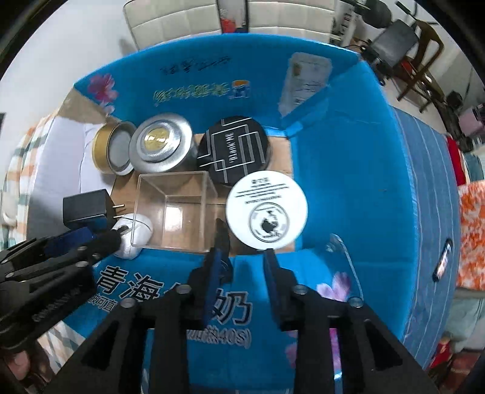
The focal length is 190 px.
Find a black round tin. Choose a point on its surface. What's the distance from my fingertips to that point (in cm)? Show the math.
Where the fingertips would meet: pixel (242, 257), depth ≈ 12.9 cm
Black round tin: pixel (233, 151), depth ≈ 17.3 cm
Forward = object depth - fingertip depth = 17.3 - 12.9 = 4.4 cm
Right of the fingertips ≈ -0.8 cm
Down from the fingertips ≈ -8.9 cm
Distance = sqrt(forward^2 + right^2 + down^2) = sqrt(4.4^2 + (-0.8)^2 + (-8.9)^2) = 10.0 cm
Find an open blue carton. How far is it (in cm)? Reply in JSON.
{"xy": [348, 151], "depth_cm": 13.1}
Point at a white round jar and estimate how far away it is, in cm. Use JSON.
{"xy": [267, 208], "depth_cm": 15.0}
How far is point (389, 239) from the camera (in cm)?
9.3
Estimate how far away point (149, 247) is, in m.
0.166
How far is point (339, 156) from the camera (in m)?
0.141
